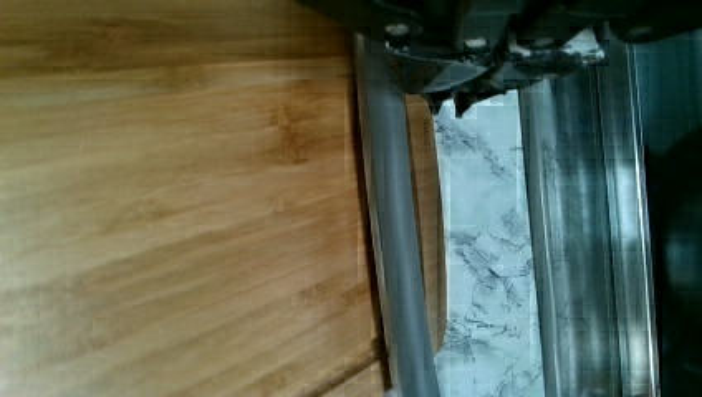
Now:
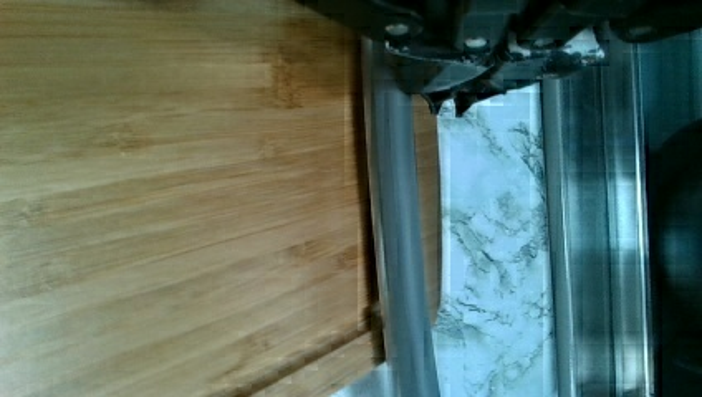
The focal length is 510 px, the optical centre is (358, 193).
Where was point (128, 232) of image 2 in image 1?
[157, 294]
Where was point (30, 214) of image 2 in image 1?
[73, 287]
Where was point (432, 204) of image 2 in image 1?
[434, 235]
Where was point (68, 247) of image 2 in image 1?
[106, 313]
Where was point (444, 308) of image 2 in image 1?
[452, 327]
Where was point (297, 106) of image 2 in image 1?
[303, 161]
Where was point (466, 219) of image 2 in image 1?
[471, 240]
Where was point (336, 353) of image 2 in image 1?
[351, 380]
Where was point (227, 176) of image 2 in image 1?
[242, 233]
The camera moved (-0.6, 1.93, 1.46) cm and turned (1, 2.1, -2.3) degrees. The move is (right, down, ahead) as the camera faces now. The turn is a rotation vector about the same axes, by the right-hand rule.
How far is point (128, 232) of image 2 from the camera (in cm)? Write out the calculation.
Match in image 1: (157, 294)
Lens distortion: small
Corrected for the turn = (157, 294) rotated by (-1, -2.1, 2.3) degrees = (130, 296)
Parallax in y = 296 - 232 = 64 px
Pixels from centre = 296 - 193 = 103 px
Depth = (focal length * move down - pixels from centre * move ahead) / parallax = (510 * 1.93 - 103 * 1.46) / 64 = (984.3 - 150.38) / 64 = 833.92 / 64 = 13.0 cm
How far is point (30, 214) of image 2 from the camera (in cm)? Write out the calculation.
Match in image 1: (73, 287)
Lens distortion: small
Corrected for the turn = (73, 287) rotated by (-1, -2.1, 2.3) degrees = (43, 286)
Parallax in y = 286 - 214 = 72 px
Pixels from centre = 286 - 193 = 93 px
Depth = (focal length * move down - pixels from centre * move ahead) / parallax = (510 * 1.93 - 93 * 1.46) / 72 = (984.3 - 135.78) / 72 = 848.52 / 72 = 11.8 cm
